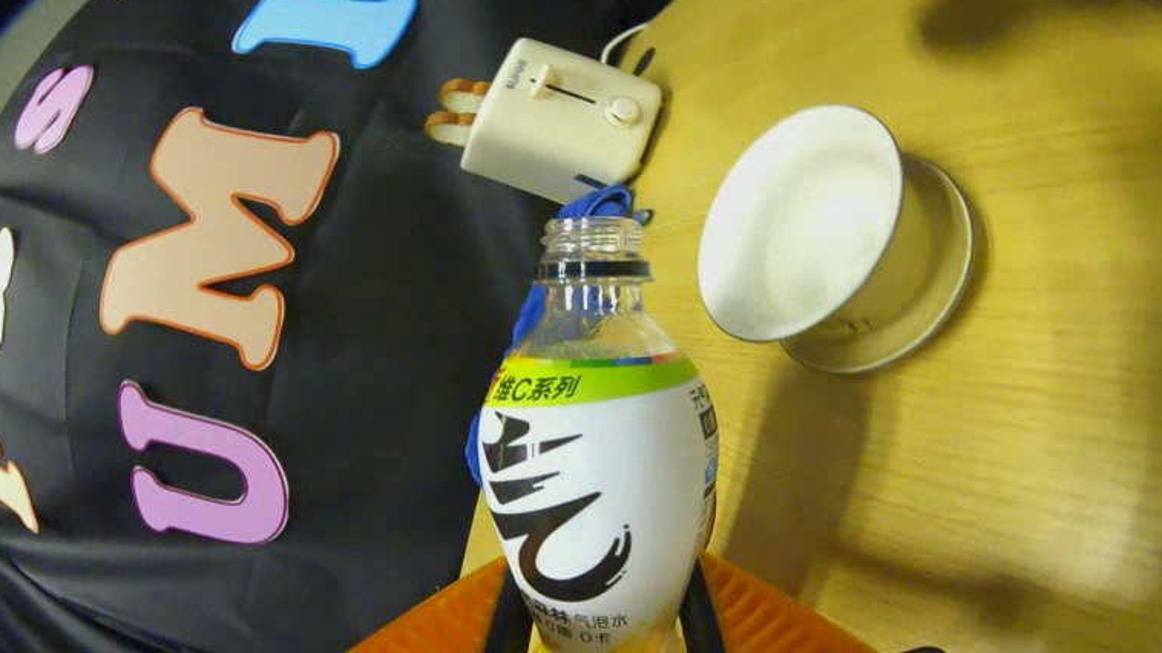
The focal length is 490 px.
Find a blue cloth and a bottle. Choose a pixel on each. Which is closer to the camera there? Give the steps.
Blue cloth: at (610, 203), depth ~ 40.9 cm
Bottle: at (597, 420), depth ~ 9.3 cm
Depths: 9.3 < 40.9
Closer to the camera: bottle
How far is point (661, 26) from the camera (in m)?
0.529
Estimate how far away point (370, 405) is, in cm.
61.9
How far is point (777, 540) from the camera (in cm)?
15.7
